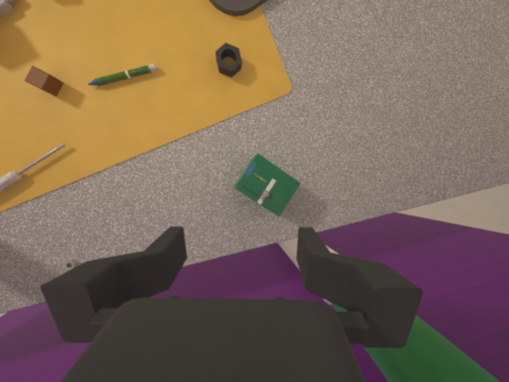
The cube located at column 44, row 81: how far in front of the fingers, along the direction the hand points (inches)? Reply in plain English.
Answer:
The forward offset of the cube located at column 44, row 81 from the gripper's fingertips along the tool axis is 7.7 in.
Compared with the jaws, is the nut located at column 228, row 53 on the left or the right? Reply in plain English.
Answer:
Relative to the end effector, the nut located at column 228, row 53 falls on the left.
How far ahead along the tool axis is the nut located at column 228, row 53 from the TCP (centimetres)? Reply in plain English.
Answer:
Only counting the approach direction, the nut located at column 228, row 53 is forward of the fingertip plane by 26.8 cm.
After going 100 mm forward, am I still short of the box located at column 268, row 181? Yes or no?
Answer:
yes
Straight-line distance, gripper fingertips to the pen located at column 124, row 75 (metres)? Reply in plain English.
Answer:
The straight-line distance between the gripper tips and the pen located at column 124, row 75 is 0.337 m.
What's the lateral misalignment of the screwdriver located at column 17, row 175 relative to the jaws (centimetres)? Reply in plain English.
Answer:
Relative to the jaws, the side-to-side position of the screwdriver located at column 17, row 175 is 34.5 cm to the left.
